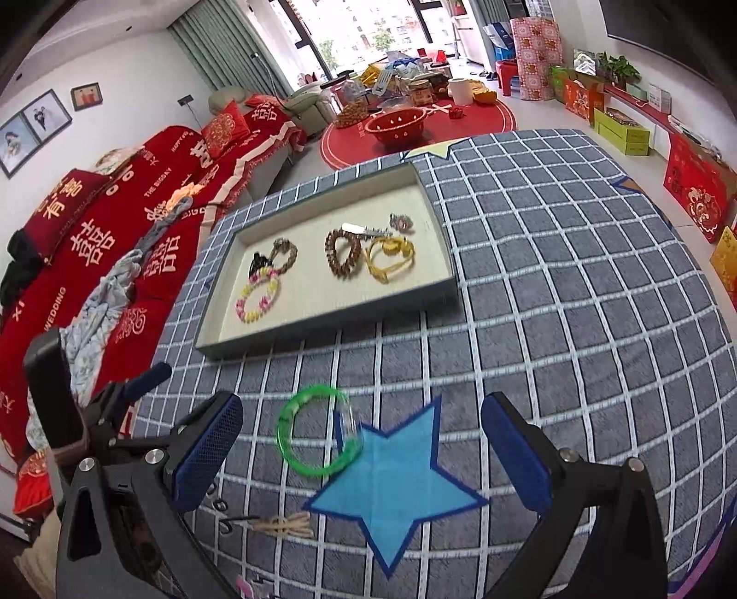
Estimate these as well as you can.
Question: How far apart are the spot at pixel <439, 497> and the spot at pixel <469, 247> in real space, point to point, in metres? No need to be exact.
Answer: Taking depth into account, the spot at pixel <439, 497> and the spot at pixel <469, 247> are 0.22 metres apart.

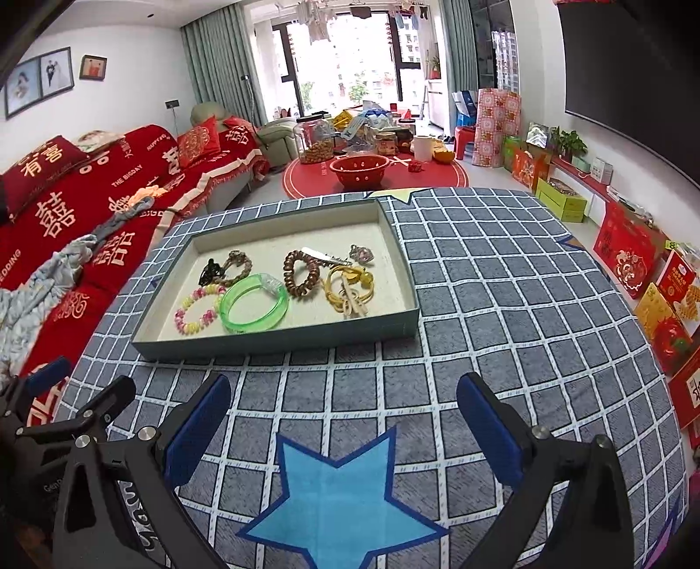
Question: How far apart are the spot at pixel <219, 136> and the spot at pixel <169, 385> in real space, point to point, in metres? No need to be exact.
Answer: Taking depth into account, the spot at pixel <219, 136> and the spot at pixel <169, 385> are 2.23 metres apart.

